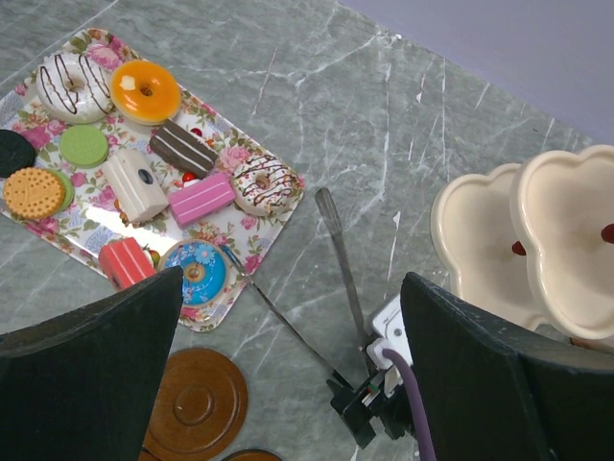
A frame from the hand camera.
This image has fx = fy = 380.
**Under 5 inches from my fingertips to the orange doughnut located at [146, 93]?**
nope

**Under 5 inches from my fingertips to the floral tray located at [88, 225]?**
nope

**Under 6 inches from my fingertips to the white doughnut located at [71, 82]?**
nope

